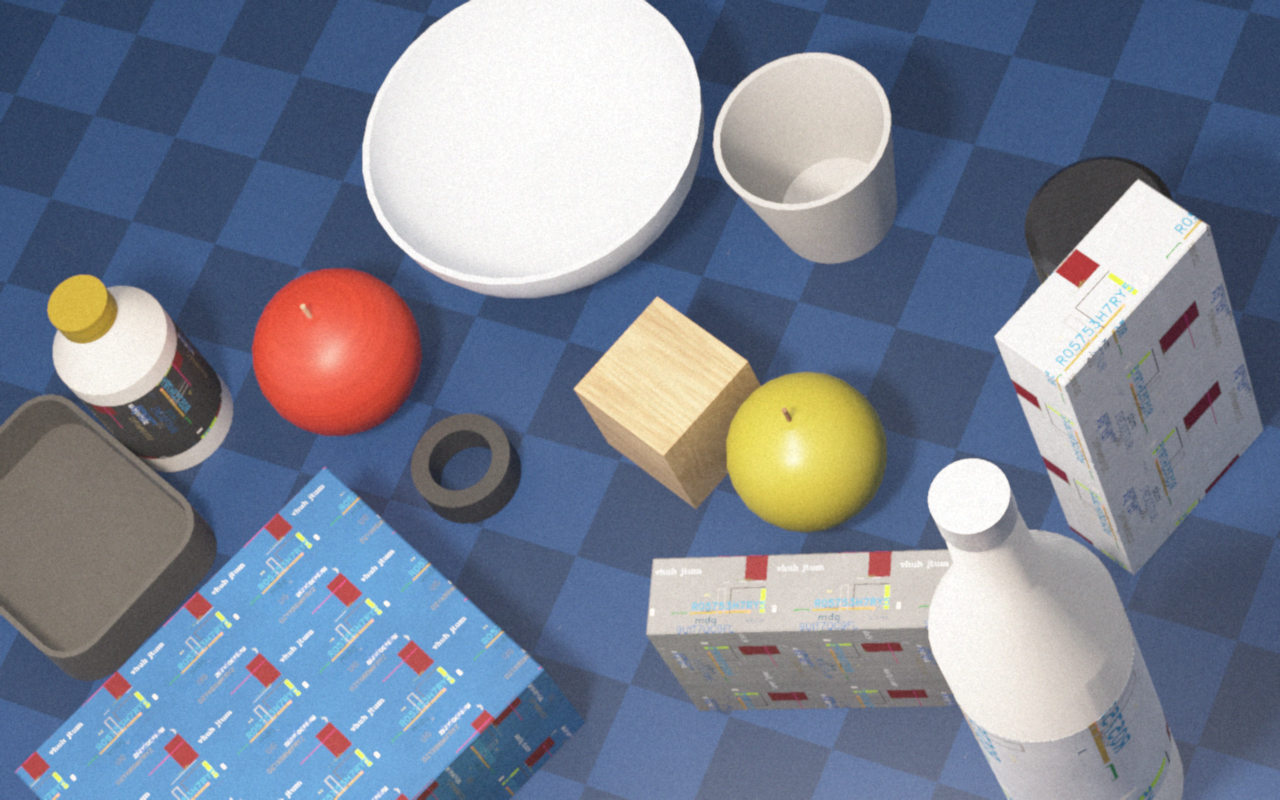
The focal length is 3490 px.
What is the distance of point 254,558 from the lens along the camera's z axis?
5.315ft

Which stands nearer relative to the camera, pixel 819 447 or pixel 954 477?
pixel 954 477

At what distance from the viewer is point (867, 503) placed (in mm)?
1598

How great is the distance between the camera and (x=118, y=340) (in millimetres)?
1649

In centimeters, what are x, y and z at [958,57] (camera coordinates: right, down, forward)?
(15.7, -16.8, 171.8)

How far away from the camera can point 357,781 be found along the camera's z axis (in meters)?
1.554

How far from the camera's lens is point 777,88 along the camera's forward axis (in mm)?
1664

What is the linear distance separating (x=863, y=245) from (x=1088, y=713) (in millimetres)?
365

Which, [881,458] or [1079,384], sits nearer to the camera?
[1079,384]

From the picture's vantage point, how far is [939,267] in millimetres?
1668

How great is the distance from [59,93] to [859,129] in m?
0.453

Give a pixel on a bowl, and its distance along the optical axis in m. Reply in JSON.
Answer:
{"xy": [535, 142], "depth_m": 1.758}

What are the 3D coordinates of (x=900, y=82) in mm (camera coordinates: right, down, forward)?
(128, -156, 1721)

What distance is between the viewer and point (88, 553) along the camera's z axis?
172.2 centimetres

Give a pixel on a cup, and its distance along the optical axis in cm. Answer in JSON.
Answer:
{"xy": [812, 154], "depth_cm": 170.3}

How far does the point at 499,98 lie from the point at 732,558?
0.343 meters

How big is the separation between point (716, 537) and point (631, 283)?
14.8cm

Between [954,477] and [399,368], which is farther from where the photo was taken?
[399,368]

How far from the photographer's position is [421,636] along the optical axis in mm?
1578
